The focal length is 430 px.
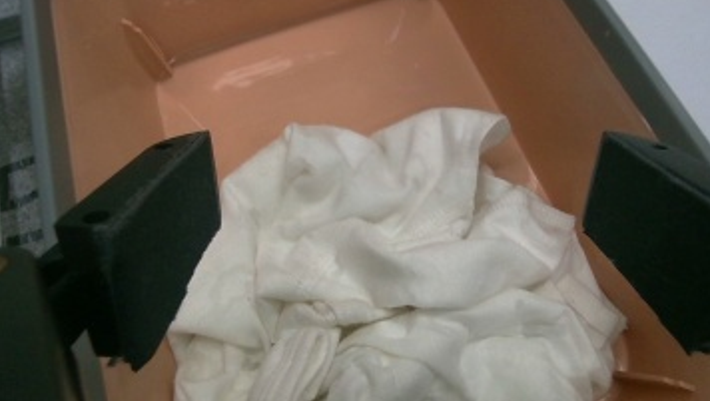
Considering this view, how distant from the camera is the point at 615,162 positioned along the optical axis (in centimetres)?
8.3

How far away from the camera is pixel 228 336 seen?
0.513ft

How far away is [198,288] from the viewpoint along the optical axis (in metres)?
0.166

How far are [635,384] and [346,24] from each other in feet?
0.752

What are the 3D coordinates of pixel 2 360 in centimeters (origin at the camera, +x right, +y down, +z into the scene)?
(-3.9, 1.7, 4.9)

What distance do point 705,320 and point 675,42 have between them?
9.77 inches

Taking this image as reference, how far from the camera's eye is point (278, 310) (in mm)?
157

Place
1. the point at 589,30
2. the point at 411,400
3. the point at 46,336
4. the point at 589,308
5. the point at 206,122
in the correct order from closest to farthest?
the point at 46,336, the point at 411,400, the point at 589,30, the point at 589,308, the point at 206,122

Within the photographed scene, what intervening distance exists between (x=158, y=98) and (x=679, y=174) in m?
0.237

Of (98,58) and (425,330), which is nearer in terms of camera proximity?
(425,330)

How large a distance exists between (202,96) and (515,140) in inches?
6.68

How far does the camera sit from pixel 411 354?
13.4cm

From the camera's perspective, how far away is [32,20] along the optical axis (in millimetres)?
153

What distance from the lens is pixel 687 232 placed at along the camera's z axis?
0.222 feet

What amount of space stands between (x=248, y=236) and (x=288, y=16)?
140 millimetres

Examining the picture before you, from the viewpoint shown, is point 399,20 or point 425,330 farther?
point 399,20

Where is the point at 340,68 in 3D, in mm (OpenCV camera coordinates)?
(-8, -74, 241)

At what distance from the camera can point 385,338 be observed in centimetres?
13.9

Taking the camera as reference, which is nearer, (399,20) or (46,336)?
(46,336)

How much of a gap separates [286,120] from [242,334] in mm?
117

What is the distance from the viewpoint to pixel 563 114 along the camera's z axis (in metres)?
0.180

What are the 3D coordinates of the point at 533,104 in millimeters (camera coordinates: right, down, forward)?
(84, -45, 199)

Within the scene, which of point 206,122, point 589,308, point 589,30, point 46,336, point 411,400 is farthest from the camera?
point 206,122
